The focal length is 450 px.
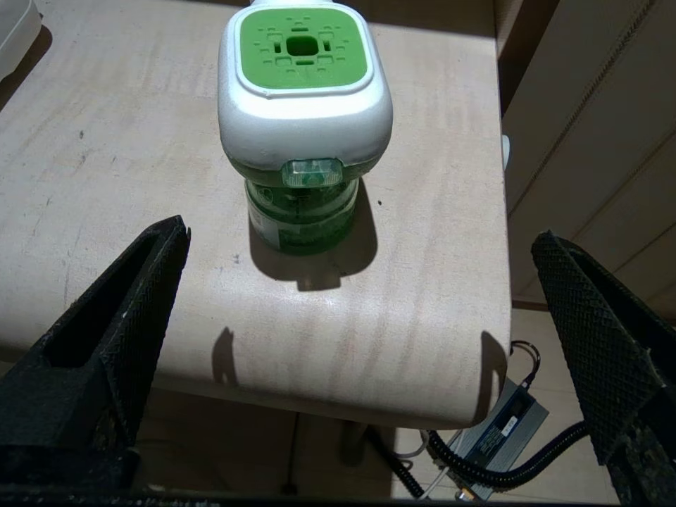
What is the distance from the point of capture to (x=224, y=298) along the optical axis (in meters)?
0.18

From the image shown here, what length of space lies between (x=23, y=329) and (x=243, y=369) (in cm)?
9.3

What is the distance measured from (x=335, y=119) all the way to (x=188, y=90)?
0.482 ft

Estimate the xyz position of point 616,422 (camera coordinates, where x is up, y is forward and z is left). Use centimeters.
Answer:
(-3.0, 8.3, -5.0)

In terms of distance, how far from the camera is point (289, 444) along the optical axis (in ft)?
2.65

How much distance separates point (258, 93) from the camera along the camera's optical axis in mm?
118

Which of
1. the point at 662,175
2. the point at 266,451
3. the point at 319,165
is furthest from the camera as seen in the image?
the point at 266,451

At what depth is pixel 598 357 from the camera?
0.09m

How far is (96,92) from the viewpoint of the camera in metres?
0.23

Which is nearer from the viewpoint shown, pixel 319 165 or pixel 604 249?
pixel 319 165

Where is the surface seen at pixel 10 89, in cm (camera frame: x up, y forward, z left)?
(8.5, 22.9, 16.9)

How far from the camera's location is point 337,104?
0.12m

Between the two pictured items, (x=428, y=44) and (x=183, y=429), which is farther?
(x=183, y=429)

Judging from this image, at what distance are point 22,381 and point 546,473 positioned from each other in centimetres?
103.9

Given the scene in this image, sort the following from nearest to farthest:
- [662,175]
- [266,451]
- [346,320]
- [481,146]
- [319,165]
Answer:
[319,165], [346,320], [481,146], [662,175], [266,451]

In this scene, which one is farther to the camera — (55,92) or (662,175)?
(662,175)

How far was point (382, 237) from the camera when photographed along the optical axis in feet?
0.63

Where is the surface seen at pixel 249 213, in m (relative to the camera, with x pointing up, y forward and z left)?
(0.016, 0.188, 0.037)

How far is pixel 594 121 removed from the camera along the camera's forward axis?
22.16 inches

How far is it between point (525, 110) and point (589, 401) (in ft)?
1.77

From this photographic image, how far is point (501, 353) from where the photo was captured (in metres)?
0.18

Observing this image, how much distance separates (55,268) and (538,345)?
103.8 centimetres

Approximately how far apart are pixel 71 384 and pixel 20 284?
0.471 ft
